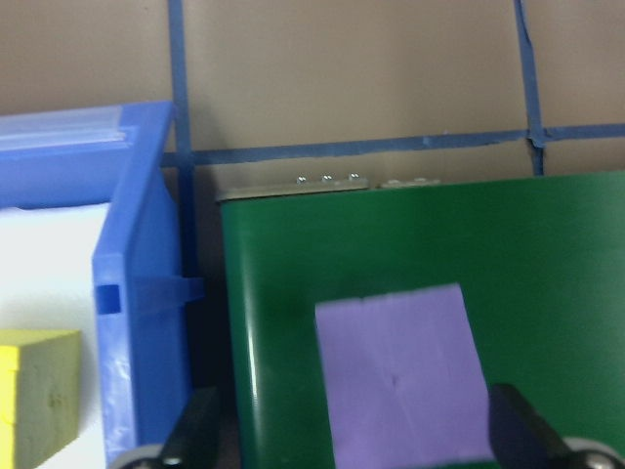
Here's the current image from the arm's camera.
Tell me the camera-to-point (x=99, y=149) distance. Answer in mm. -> It's 233mm away.
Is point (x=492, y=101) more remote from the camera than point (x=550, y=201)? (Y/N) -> Y
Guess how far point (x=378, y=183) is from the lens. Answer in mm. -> 302mm.
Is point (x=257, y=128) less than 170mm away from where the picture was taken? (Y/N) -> N
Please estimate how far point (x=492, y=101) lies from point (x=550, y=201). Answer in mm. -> I'd say 98mm.
